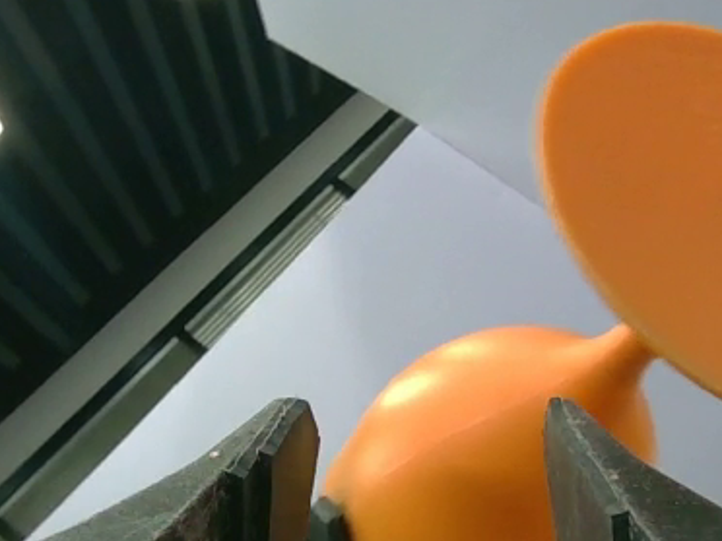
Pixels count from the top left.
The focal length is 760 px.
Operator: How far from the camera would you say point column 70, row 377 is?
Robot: about 2902 mm
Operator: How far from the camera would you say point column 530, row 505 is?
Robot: about 161 mm
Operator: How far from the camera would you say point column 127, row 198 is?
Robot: about 2636 mm
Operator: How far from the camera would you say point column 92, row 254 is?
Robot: about 2679 mm
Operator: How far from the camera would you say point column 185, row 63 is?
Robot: about 2435 mm
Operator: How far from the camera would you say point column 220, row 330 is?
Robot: about 2934 mm
